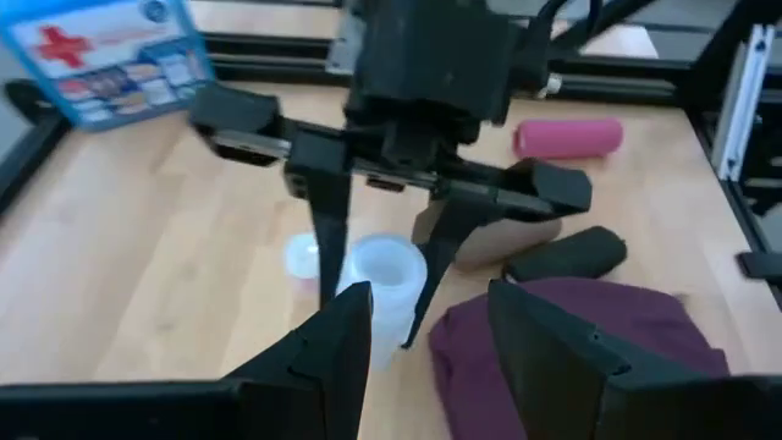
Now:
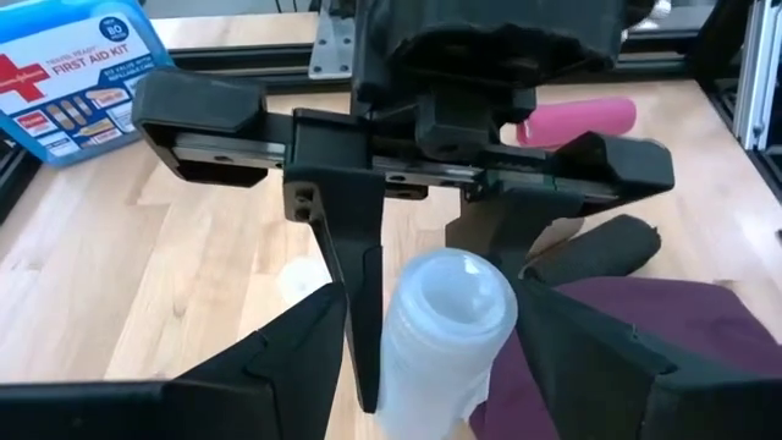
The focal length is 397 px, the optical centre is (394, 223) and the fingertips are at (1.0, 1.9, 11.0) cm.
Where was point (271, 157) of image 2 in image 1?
[280, 150]
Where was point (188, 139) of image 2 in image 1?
[223, 132]
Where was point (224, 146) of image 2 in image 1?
[247, 138]
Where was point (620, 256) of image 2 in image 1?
[590, 260]
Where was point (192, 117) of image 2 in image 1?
[228, 121]
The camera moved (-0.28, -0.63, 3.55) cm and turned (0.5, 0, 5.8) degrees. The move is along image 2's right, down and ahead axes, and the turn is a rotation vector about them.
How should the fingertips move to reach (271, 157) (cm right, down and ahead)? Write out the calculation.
In image 1: (280, 150)
Lens distortion: small
Corrected for the turn = (280, 150) rotated by (-0.5, 0, -5.8) degrees = (274, 165)
Shift in y = 165 - 157 = 8 px, too small to triangulate
Depth by eye ≈ 12.3 cm
Right of the camera = (x - centre x) * depth / focal length = (271 - 394) * 12.3 / 397 = -3.8 cm
Down from the camera = (y - centre y) * depth / focal length = (157 - 223) * 12.3 / 397 = -2.0 cm
From the fingertips = (right, down, depth) - fingertips = (-3.8, -2.0, 12.3) - (1.0, 1.9, 11.0) = (-4.8, -3.9, 1.3) cm
Is that point where the fingertips would close? no
